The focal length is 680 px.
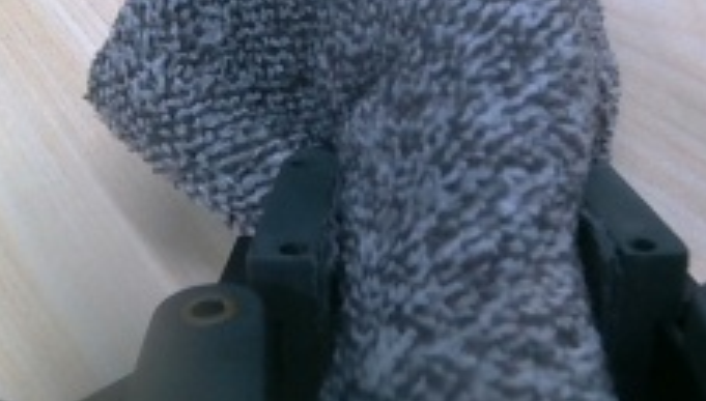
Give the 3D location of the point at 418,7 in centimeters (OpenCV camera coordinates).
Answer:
(0.8, -2.3, 8.0)

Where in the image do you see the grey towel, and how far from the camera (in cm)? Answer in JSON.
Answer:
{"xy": [374, 66], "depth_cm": 8.4}

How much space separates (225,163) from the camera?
10.0 centimetres

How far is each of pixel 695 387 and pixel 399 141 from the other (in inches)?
1.54

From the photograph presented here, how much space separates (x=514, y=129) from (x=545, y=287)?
1.8 centimetres

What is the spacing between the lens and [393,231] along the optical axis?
74 mm

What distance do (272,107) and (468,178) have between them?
0.119 ft

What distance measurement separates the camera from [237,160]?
100 mm

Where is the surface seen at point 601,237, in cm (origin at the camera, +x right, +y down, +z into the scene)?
(2.7, 0.4, 7.4)

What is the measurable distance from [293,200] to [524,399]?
34mm

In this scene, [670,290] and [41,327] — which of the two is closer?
[670,290]

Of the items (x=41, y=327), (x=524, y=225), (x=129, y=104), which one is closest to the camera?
(x=524, y=225)

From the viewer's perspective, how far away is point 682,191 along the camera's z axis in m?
0.12

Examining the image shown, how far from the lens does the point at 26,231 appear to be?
0.13m

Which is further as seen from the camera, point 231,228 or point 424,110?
point 231,228

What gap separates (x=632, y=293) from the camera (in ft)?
0.23

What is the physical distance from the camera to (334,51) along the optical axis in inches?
3.48

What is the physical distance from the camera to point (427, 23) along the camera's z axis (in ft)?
0.26
